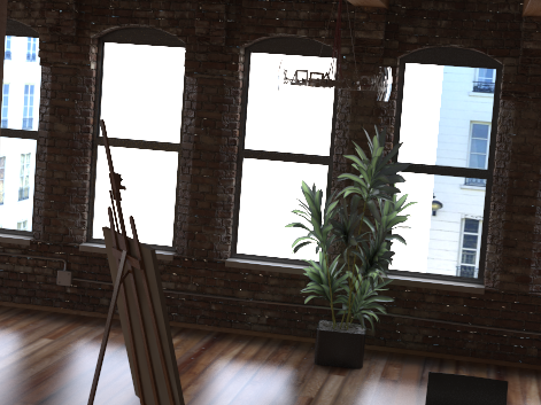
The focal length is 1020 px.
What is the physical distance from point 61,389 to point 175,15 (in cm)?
371

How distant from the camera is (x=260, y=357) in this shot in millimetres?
8921

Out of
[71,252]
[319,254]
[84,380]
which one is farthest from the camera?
[71,252]

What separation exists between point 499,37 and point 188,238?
11.2ft

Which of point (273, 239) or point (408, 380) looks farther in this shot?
point (273, 239)

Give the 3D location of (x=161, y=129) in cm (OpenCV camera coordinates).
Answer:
(-106, -72, 988)

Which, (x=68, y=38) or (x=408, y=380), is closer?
(x=408, y=380)

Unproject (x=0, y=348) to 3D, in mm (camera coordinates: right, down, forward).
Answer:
(-2266, 1223, 8641)

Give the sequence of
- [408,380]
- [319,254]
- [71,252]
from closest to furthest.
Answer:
1. [408,380]
2. [319,254]
3. [71,252]

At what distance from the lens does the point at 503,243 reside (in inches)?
359

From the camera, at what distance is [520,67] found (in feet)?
29.1

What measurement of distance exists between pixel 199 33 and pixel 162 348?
4.94 meters

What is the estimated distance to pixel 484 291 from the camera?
9195mm

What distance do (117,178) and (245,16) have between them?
4.76 m

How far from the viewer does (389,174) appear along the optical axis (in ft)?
30.9

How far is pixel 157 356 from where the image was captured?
5039 mm

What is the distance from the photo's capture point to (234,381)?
8.15 meters

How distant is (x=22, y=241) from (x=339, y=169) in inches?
127

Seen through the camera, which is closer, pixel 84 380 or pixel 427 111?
pixel 84 380

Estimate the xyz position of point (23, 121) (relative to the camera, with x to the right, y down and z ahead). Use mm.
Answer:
(-2460, -815, 10167)

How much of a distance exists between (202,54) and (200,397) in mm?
3368

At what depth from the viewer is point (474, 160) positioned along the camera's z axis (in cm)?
930

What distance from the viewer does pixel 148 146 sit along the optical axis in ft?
32.4
